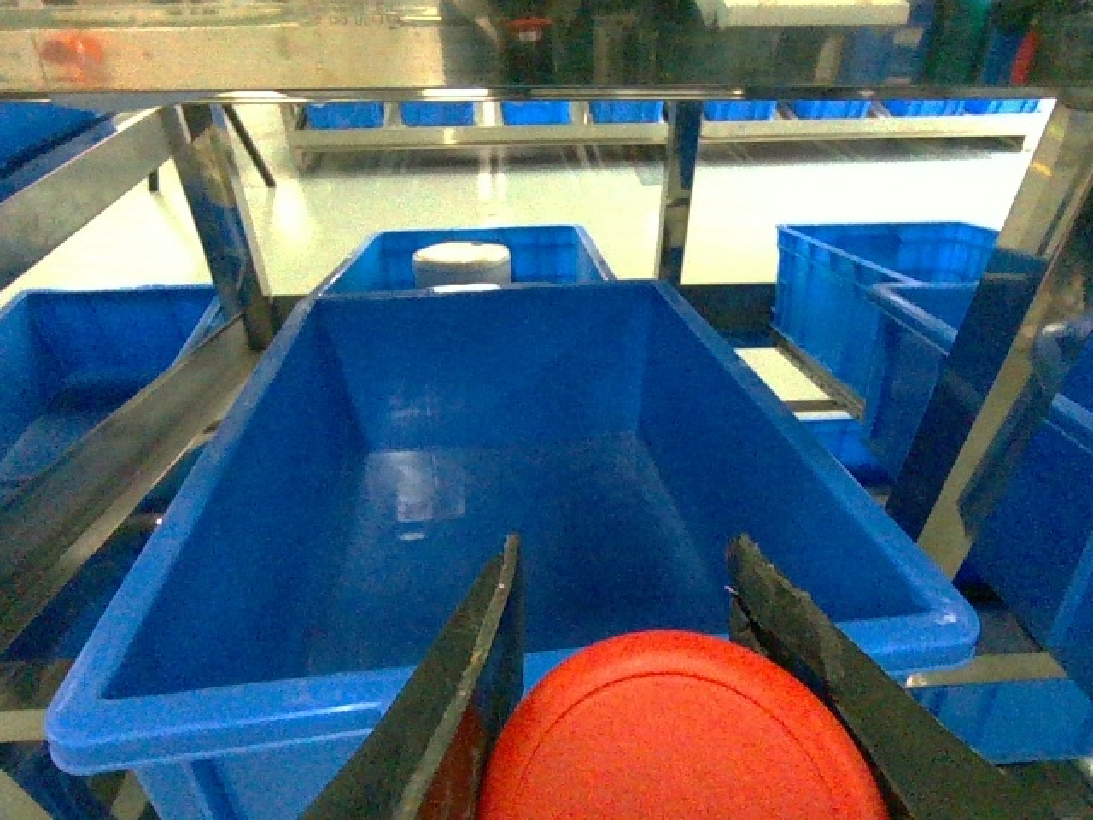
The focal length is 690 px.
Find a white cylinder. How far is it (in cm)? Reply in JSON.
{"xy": [461, 267], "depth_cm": 96.7}
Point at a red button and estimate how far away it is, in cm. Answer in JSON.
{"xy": [682, 737], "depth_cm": 6.5}
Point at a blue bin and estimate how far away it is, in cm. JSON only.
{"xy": [513, 513], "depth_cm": 64.7}
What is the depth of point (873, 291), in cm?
68.6
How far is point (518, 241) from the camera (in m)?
1.064
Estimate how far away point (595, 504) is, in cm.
65.2
